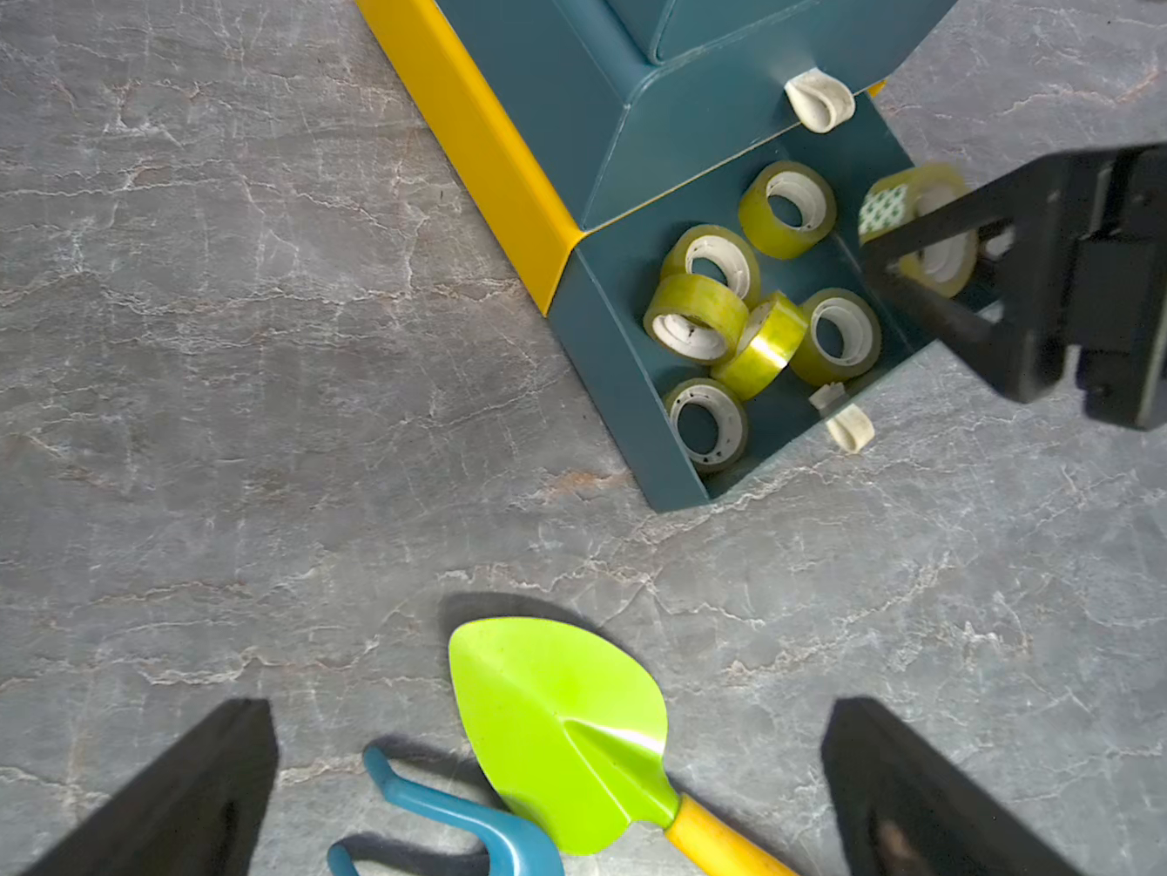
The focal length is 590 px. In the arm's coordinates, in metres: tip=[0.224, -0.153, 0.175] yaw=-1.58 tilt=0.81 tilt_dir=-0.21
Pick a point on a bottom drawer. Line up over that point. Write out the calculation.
Bottom drawer: pixel (627, 370)
Where the gripper would land: (463, 655)
Gap right in the picture ≈ 0.059 m
Gap up in the picture ≈ 0.102 m
Picture right, in the arm's axes = (cos(yaw), sin(yaw)) = (cos(-1.58), sin(-1.58)) = (-0.009, -1.000)
Picture up, in the arm's axes = (-sin(yaw), cos(yaw)) = (1.000, -0.009)
Move = gap right * picture right + gap up * picture up = 0.059 * (-0.009, -1.000) + 0.102 * (1.000, -0.009) = (0.101, -0.060) m
Goal = tip + move = (0.224, -0.153) + (0.101, -0.060) = (0.325, -0.213) m
Distance to move = sqrt(0.101^2 + (-0.060)^2) = 0.117 m
Lined up before moving (within 0.02 m)? 0.117 >= 0.02, so no
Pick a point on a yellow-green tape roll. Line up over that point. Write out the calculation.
Yellow-green tape roll: pixel (789, 180)
Where the gripper would land: (463, 655)
Gap right in the picture ≈ 0.172 m
Gap up in the picture ≈ 0.226 m
Picture right, in the arm's axes = (cos(yaw), sin(yaw)) = (cos(-1.58), sin(-1.58)) = (-0.009, -1.000)
Picture up, in the arm's axes = (-sin(yaw), cos(yaw)) = (1.000, -0.009)
Move = gap right * picture right + gap up * picture up = 0.172 * (-0.009, -1.000) + 0.226 * (1.000, -0.009) = (0.224, -0.174) m
Goal = tip + move = (0.224, -0.153) + (0.224, -0.174) = (0.448, -0.327) m
Distance to move = sqrt(0.224^2 + (-0.174)^2) = 0.284 m
Lined up before moving (within 0.02 m)? 0.284 >= 0.02, so no
